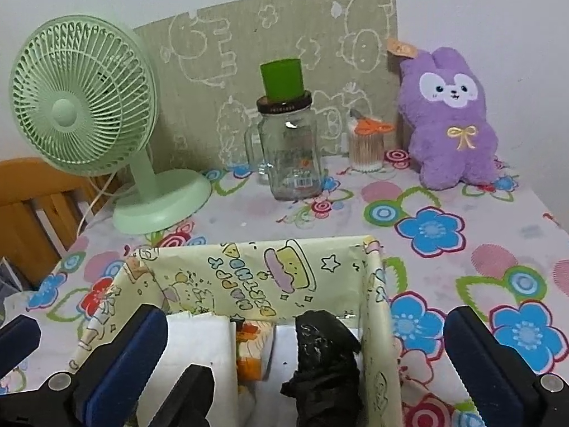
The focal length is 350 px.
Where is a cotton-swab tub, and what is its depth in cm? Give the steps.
Position in the image: (366, 151)
Opposite edges: (348, 138), (383, 149)
Apparent span = sqrt((383 - 348)^2 + (149 - 138)^2) = 37 px
Real span: about 5.5 cm
Depth = focal length * real span / apparent span = 350 * 5.5 / 37 = 52.0 cm
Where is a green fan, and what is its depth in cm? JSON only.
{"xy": [95, 120], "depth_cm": 32.9}
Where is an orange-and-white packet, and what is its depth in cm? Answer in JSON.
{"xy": [252, 355], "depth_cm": 22.6}
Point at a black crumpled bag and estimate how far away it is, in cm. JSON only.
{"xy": [325, 388], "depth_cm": 20.8}
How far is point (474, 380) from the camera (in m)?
0.083
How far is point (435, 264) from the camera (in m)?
0.335
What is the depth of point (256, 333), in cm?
25.2
